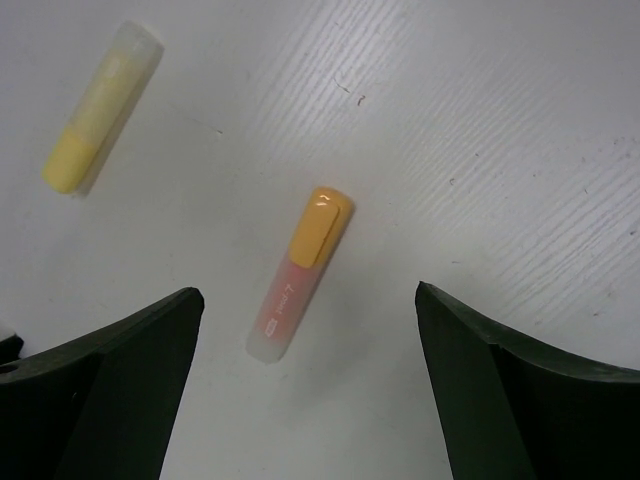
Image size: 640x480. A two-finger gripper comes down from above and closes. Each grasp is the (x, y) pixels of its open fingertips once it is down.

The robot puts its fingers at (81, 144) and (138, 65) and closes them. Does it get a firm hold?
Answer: No

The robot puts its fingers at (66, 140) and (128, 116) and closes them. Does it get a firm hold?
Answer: No

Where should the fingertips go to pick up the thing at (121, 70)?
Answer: [[78, 93], [131, 135]]

